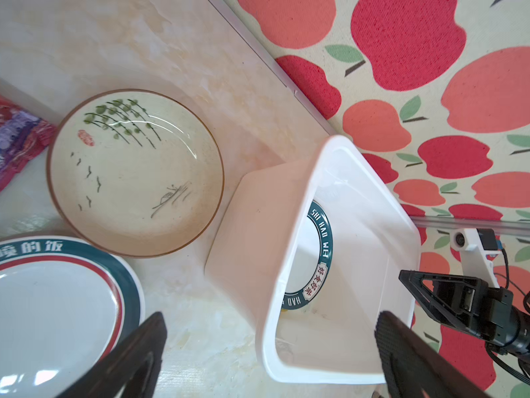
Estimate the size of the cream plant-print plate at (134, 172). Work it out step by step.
True size ≈ 17.2 cm
Opposite edges: (107, 250), (165, 96)
Size in the image = √((165 - 107)² + (250 - 96)²) = 165 px
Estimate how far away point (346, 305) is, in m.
0.440
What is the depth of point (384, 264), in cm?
42.9
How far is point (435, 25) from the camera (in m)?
0.313
